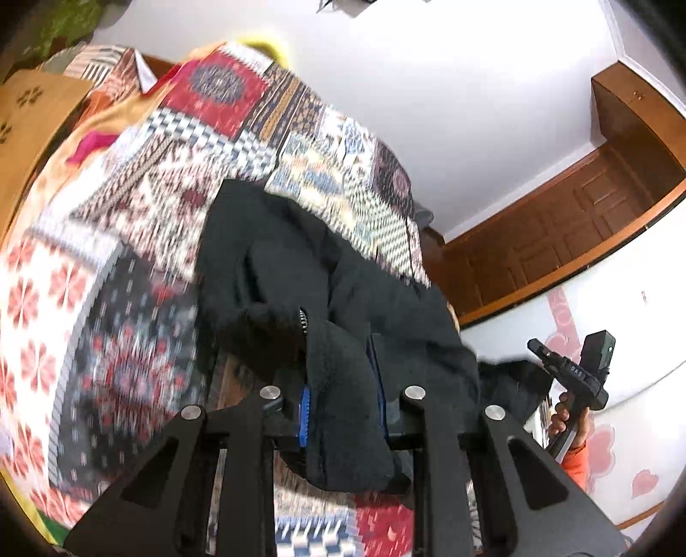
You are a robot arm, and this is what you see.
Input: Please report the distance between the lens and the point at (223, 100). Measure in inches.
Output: 14.0 inches
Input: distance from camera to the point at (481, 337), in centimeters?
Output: 129.7 centimeters
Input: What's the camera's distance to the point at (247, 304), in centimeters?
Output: 24.7 centimeters
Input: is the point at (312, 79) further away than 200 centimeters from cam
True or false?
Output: false
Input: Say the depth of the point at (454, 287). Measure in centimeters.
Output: 213.7 centimeters
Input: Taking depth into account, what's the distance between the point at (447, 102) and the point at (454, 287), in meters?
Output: 1.496 meters
